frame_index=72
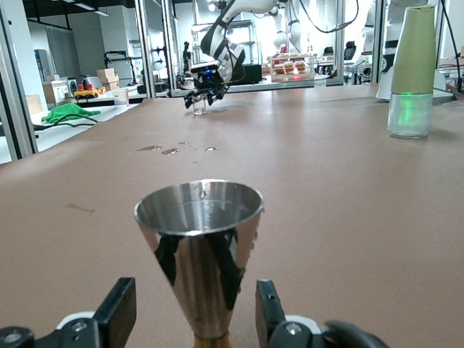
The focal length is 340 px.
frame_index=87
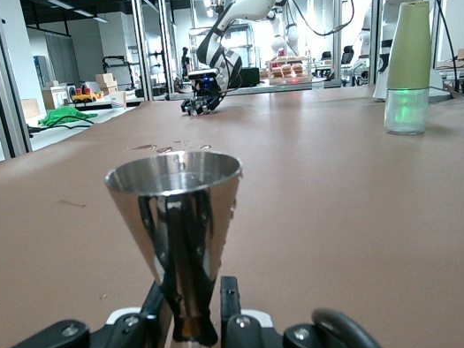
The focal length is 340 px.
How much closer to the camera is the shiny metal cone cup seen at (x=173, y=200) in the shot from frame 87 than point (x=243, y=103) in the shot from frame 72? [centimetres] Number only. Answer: 128
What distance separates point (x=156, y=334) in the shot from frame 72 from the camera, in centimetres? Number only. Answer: 22
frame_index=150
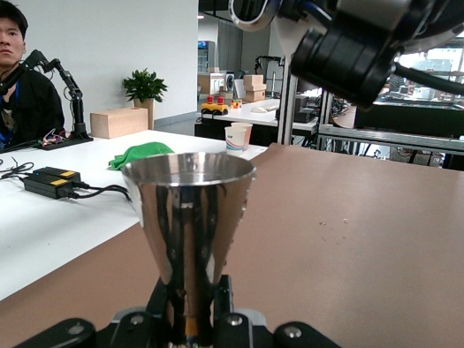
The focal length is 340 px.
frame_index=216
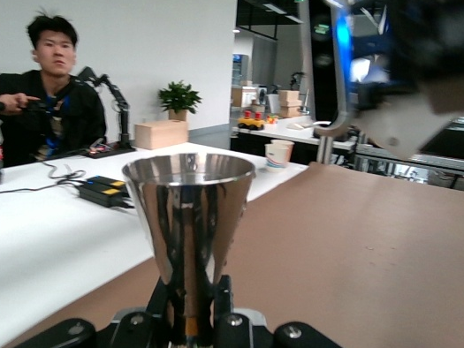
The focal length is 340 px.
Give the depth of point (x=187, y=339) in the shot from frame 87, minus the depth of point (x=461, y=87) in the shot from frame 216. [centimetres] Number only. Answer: -7
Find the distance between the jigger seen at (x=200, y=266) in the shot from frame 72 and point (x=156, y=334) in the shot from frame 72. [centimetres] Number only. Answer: 14
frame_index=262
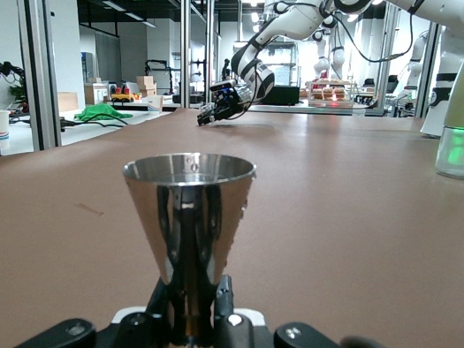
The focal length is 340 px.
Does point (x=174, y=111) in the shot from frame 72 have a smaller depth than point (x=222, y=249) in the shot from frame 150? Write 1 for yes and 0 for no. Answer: 0
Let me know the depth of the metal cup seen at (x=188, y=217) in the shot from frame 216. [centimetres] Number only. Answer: 10
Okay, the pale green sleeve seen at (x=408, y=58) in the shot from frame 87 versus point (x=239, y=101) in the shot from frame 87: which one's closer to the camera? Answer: pale green sleeve seen at (x=408, y=58) in the shot from frame 87
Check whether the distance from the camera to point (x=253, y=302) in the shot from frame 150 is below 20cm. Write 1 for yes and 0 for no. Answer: 0
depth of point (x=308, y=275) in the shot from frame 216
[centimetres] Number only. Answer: 53
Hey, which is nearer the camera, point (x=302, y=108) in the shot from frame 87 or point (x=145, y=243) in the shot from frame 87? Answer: point (x=145, y=243) in the shot from frame 87
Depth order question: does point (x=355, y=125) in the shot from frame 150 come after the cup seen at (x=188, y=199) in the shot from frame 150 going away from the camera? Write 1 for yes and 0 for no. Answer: 1
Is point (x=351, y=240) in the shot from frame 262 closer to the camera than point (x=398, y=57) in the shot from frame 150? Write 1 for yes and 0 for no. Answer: 0
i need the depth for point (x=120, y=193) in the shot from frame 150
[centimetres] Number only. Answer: 75
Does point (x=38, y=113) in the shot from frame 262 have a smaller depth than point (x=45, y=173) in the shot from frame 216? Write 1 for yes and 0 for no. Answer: 1
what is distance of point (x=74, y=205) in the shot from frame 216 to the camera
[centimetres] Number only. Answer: 74
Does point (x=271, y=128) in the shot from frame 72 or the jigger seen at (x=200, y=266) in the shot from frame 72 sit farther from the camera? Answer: point (x=271, y=128) in the shot from frame 72
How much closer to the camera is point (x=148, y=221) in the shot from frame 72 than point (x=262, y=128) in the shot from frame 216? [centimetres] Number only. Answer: 191
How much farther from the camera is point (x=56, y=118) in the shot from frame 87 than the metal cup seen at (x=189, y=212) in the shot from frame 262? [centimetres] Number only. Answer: 124
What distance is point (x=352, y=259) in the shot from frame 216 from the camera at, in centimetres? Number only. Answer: 59
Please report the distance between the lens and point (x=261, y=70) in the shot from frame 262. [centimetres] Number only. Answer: 124
